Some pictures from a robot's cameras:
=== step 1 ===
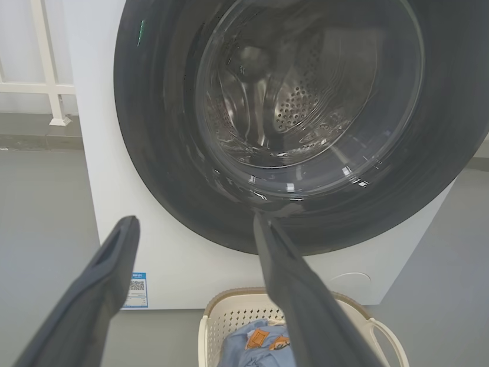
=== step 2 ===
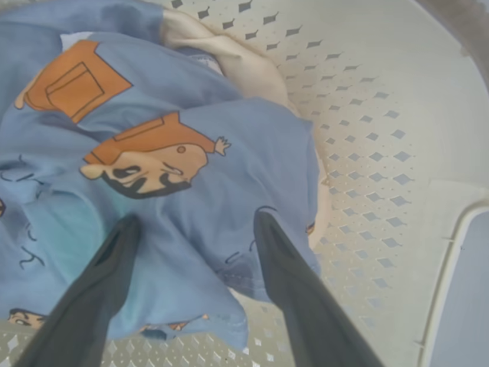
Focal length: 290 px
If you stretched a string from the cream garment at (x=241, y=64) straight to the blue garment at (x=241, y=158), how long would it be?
0.057 m.
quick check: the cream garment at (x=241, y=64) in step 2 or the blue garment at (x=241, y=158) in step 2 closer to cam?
The blue garment.
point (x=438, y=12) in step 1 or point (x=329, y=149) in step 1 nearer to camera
Point (x=438, y=12) in step 1.
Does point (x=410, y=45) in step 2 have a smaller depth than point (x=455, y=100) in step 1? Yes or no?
Yes.
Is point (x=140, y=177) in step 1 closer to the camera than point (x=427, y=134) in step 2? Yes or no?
No.
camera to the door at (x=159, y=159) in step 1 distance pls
0.363 m.
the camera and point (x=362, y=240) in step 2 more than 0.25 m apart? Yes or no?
No.
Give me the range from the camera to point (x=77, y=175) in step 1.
0.900 m.
